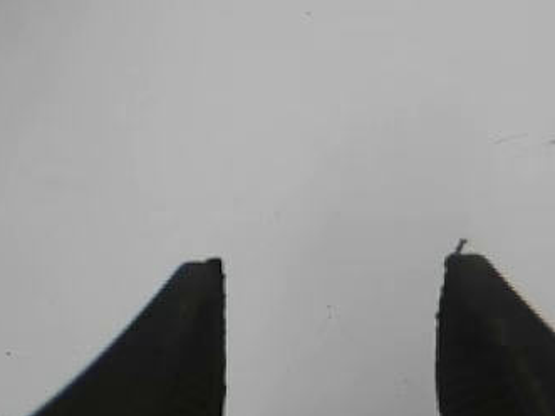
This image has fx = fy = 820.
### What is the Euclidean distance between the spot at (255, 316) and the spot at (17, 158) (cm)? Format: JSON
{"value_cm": 12.1}

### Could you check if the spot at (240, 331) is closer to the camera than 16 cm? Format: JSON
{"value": false}

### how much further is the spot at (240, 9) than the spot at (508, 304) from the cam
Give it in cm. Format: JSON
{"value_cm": 28.8}

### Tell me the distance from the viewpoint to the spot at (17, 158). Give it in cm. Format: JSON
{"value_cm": 35.2}

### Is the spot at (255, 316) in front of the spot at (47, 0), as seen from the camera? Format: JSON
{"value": true}

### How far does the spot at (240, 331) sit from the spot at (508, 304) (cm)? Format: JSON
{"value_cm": 22.3}

